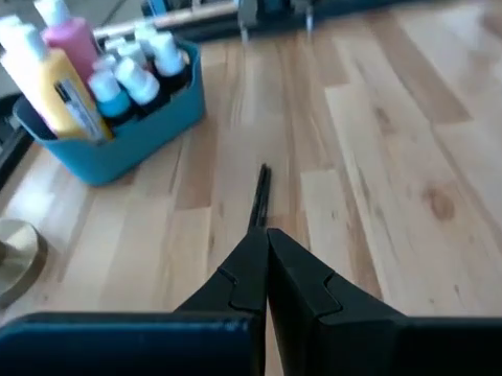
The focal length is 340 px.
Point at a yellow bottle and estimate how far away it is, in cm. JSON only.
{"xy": [73, 119], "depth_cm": 32.5}
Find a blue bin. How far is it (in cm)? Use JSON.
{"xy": [97, 162], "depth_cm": 35.0}
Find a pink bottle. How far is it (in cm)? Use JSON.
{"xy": [67, 34], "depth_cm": 34.0}
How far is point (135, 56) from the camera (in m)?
0.370
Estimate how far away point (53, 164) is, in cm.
43.3
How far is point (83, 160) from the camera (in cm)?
34.1
